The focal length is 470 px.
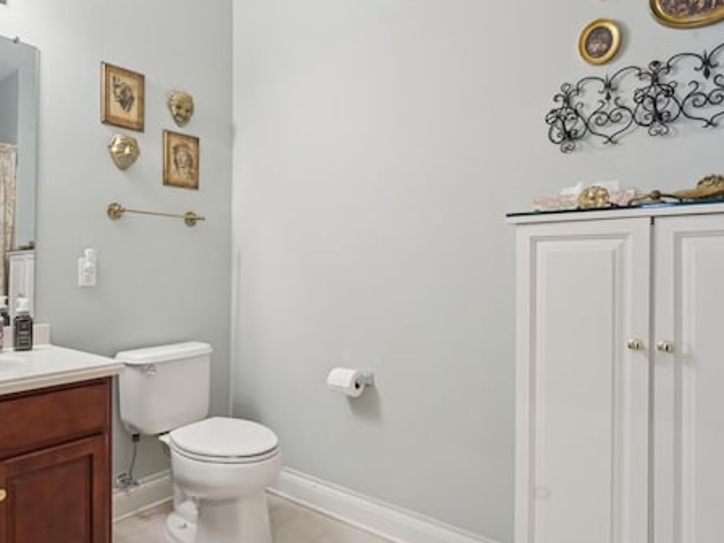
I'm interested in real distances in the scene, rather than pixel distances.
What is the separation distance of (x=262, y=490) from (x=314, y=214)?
1.27 metres

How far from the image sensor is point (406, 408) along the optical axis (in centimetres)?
204

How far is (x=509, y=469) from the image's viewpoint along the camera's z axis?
180cm

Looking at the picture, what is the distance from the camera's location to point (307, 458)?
234 cm

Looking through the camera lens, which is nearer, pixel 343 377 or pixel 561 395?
pixel 561 395

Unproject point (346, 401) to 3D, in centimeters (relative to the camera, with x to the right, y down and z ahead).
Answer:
(-8, 62, 222)

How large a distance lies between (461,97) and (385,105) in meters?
0.35

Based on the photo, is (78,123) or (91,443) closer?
(91,443)

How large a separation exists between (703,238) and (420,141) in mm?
1081

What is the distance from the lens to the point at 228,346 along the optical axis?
8.60ft

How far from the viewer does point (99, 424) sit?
1.45 meters

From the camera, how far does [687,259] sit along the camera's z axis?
1.24 metres

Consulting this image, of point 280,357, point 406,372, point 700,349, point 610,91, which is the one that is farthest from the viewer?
point 280,357

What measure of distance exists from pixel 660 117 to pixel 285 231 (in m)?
1.61

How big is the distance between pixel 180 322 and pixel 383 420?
1146 mm

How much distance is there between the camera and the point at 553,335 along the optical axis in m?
1.39

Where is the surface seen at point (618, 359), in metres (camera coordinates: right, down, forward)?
(0.67, 0.23, 1.31)

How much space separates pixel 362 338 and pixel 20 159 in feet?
5.33

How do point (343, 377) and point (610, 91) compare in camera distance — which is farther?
point (343, 377)

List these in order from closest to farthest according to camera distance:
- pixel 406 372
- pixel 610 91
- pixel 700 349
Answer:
pixel 700 349, pixel 610 91, pixel 406 372

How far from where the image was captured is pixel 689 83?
60.0 inches

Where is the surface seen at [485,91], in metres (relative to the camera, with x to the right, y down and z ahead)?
(0.47, -0.70, 1.86)

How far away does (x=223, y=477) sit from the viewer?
1703 millimetres
